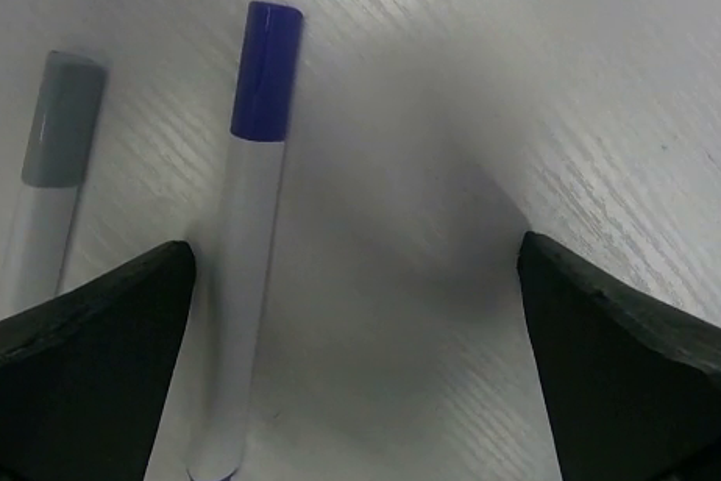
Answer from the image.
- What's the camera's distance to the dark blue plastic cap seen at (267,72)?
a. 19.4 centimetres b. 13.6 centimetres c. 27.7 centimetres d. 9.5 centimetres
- b. 13.6 centimetres
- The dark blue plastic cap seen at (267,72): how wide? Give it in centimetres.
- 1.2 centimetres.
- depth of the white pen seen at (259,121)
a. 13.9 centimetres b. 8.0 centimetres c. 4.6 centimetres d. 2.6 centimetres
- a. 13.9 centimetres
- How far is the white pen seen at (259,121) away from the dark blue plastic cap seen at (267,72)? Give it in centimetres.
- 1.1 centimetres.
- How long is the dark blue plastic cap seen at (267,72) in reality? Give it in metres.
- 0.031 metres.
